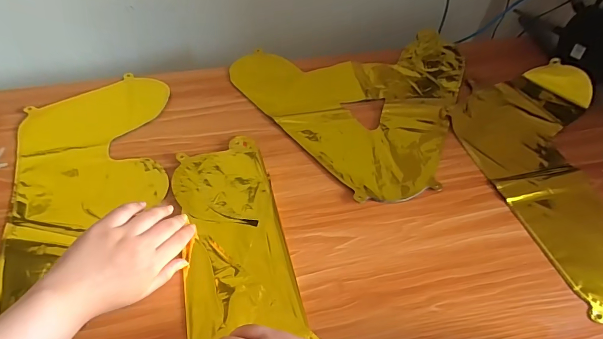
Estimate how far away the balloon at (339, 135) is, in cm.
58.3
